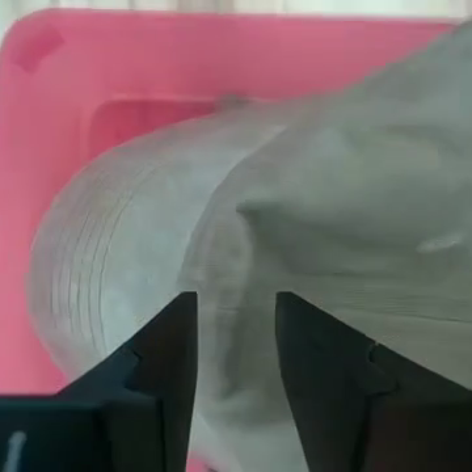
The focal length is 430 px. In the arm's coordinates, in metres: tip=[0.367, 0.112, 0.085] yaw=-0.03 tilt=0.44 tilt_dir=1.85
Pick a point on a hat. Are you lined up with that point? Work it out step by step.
Hat: pixel (393, 236)
Where the gripper would land: (239, 313)
Gap right in the picture ≈ 0.040 m
Gap up in the picture ≈ 0.020 m
Picture right, in the arm's axes = (cos(yaw), sin(yaw)) = (cos(-0.03), sin(-0.03)) = (1.000, -0.030)
Picture up, in the arm's axes = (-sin(yaw), cos(yaw)) = (0.030, 1.000)
Move = gap right × picture right + gap up × picture up = 0.040 × (1.000, -0.030) + 0.020 × (0.030, 1.000) = (0.041, 0.019) m
Target = tip + move = (0.367, 0.112) + (0.041, 0.019) = (0.408, 0.131) m
Length of the move = √(0.041² + 0.019²) = 0.045 m
Lined up (within 0.02 m)? 0.045 ≥ 0.02, so no
